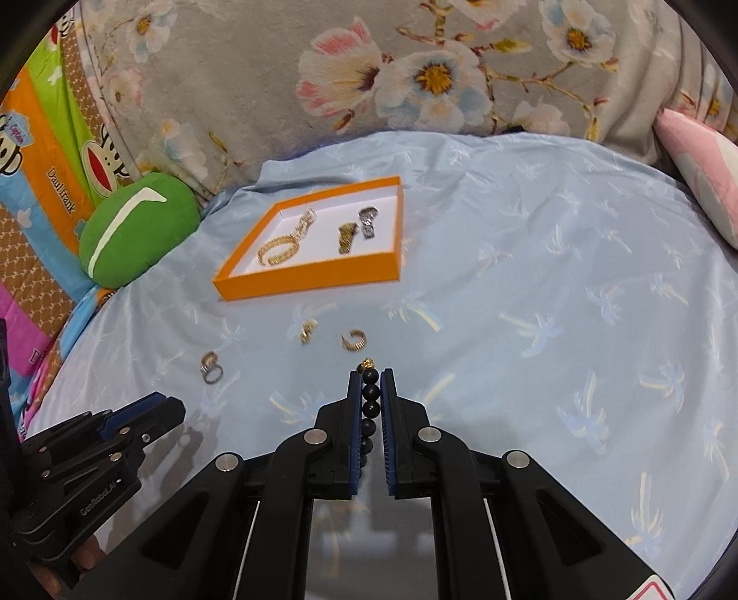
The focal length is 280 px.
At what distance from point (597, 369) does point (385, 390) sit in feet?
0.495

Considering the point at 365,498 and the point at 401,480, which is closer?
the point at 401,480

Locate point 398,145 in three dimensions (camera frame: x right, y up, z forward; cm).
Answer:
(4.9, 28.9, 44.1)

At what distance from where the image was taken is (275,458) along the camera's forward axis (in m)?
0.067

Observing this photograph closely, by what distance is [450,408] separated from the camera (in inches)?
6.24

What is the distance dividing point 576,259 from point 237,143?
0.653 m

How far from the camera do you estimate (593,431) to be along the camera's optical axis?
11.7cm

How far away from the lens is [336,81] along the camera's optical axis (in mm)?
400

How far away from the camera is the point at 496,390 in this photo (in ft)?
0.521

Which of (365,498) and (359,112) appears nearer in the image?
(365,498)

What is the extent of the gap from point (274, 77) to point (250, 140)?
0.517 feet

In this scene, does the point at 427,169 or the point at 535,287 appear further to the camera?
the point at 427,169

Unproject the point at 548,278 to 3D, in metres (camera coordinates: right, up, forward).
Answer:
(0.154, 0.028, 0.212)

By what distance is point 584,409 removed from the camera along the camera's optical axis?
129mm

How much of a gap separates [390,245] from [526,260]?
143 millimetres

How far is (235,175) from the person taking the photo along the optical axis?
1.888 ft

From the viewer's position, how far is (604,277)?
198mm

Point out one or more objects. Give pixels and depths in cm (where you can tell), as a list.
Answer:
- orange tray (309, 279): 26.8 cm
- silver ring (211, 367)
- black bead bracelet (370, 397)
